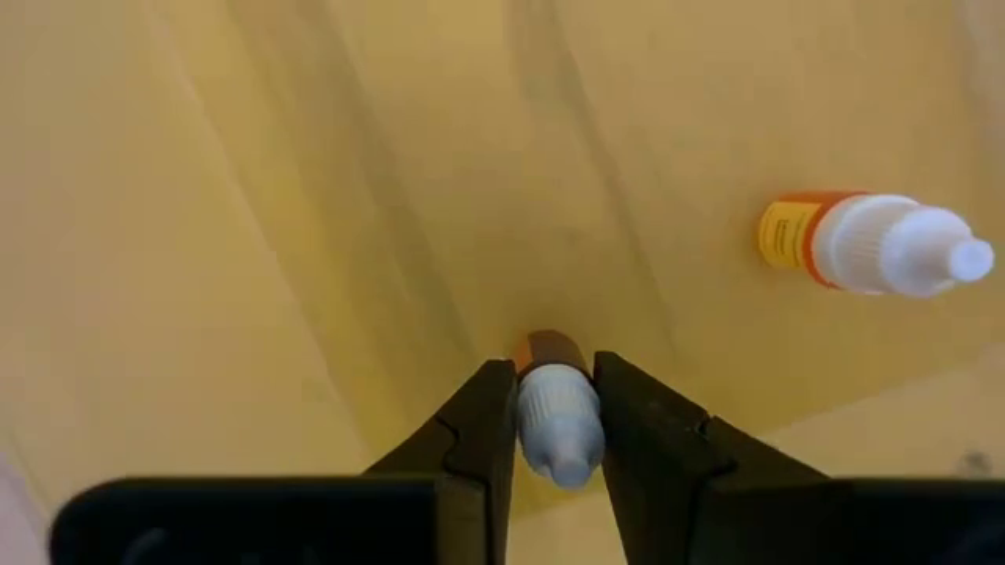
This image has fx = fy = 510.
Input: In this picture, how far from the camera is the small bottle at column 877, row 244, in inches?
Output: Approximately 3 inches.
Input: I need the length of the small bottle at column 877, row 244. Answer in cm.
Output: I'd put the small bottle at column 877, row 244 at 4 centimeters.
